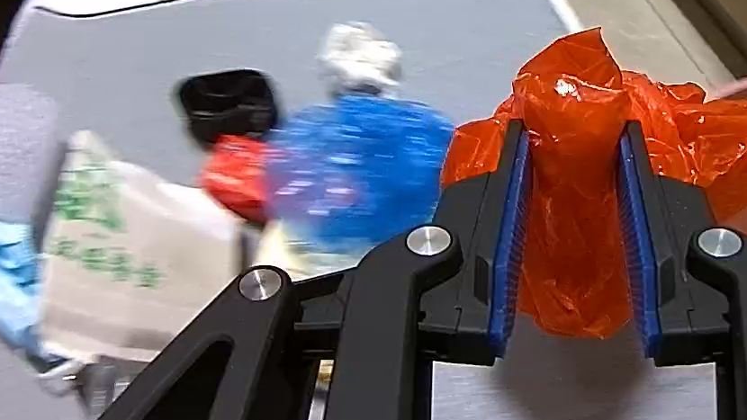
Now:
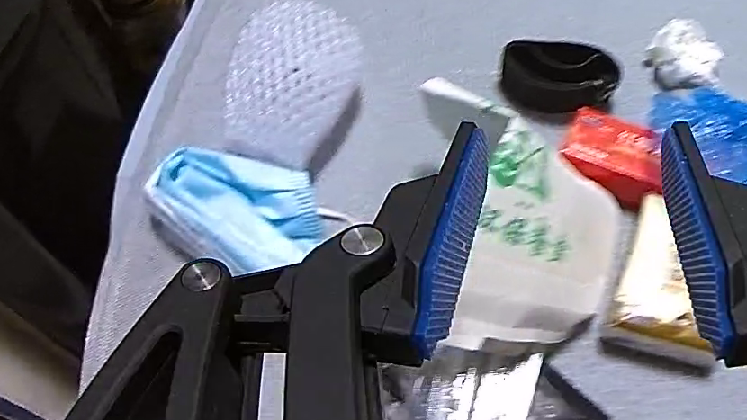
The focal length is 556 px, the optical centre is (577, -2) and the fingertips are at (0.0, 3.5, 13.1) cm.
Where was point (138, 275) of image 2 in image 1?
out of view
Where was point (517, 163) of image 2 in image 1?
[81, 199]
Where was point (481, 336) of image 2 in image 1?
[92, 352]
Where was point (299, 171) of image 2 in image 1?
[23, 224]
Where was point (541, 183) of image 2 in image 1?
[110, 215]
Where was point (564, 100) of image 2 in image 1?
[222, 128]
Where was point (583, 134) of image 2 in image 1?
[221, 161]
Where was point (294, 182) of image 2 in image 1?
[22, 234]
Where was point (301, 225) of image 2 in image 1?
[30, 271]
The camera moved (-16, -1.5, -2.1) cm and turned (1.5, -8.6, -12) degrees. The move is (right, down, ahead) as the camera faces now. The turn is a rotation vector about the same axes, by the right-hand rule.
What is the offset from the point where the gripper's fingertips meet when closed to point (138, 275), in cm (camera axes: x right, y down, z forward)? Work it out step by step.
Match in image 1: out of view, so can't triangulate
Depth by eye ~ 15.9 cm
Right of the camera ~ -18.9 cm
Down from the camera ~ 11.9 cm
From the fingertips = (right, down, depth) - fingertips = (-18.9, 11.9, 15.9) - (0.0, 3.5, 13.1) = (-18.9, 8.4, 2.8) cm
Between the fingers? no
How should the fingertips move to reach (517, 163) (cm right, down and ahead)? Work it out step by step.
Match in image 1: (81, 199)
Lens distortion: too large to triangulate
Depth by eye ~ 18.6 cm
Right of the camera ~ -2.1 cm
Down from the camera ~ 5.8 cm
From the fingertips = (right, down, depth) - fingertips = (-2.1, 5.8, 18.6) - (0.0, 3.5, 13.1) = (-2.1, 2.3, 5.5) cm
Between the fingers? no
